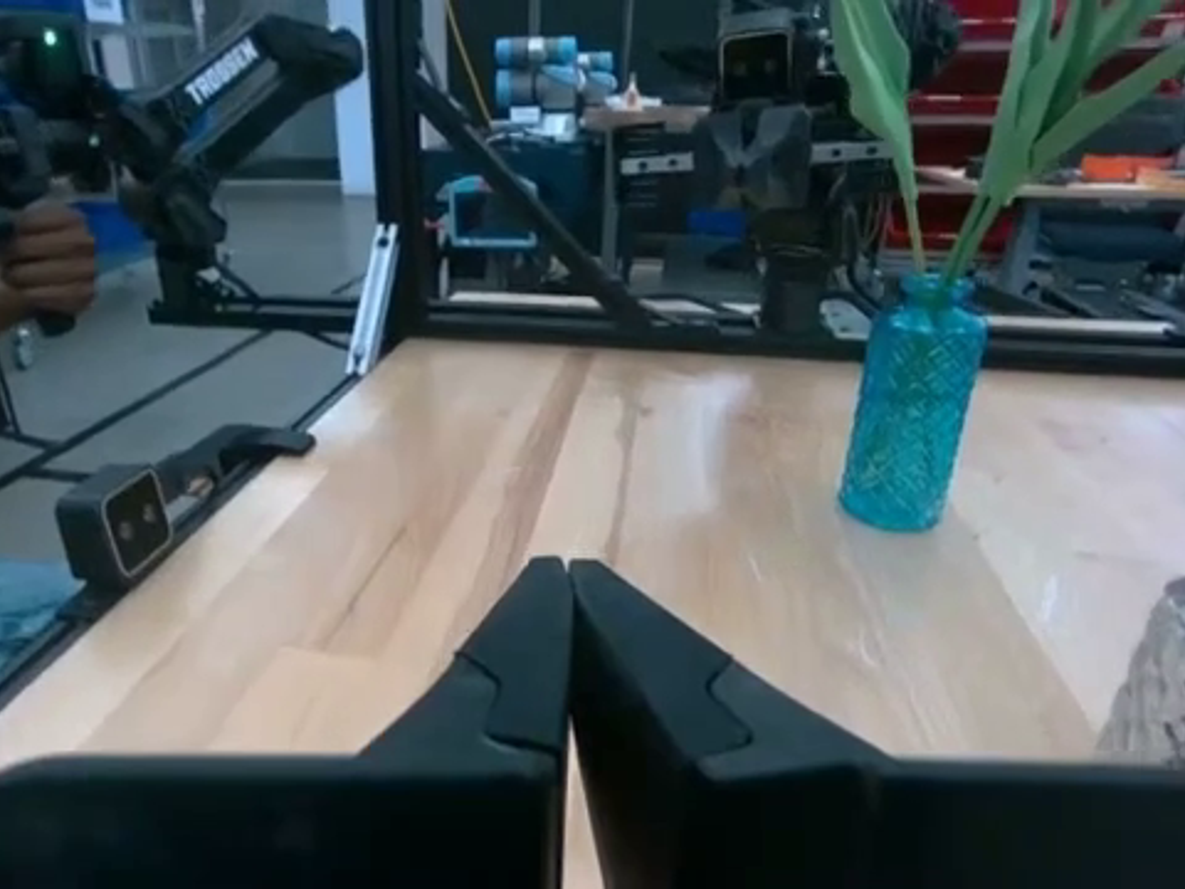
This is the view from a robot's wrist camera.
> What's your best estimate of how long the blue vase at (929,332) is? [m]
0.128
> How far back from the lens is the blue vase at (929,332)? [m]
0.397
